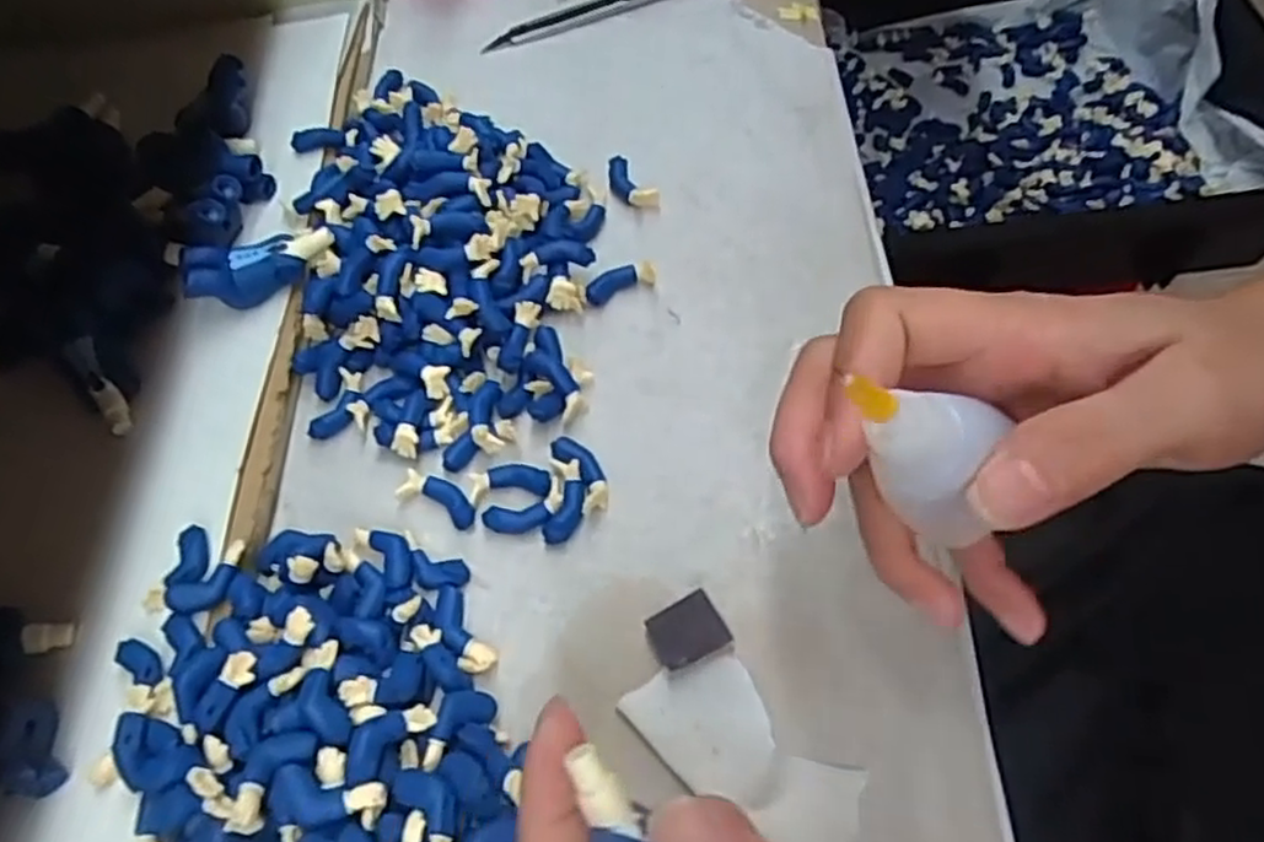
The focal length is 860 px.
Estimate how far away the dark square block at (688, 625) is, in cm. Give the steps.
Edge pixels: (652, 654), (721, 616)
Physical size ≈ 2.4 cm
Size in the image = √((721 - 652)² + (654 - 616)²) = 79 px
Distance = focal length × physical size / size in the image = 860 × 2.4 / 79 = 26.1 cm
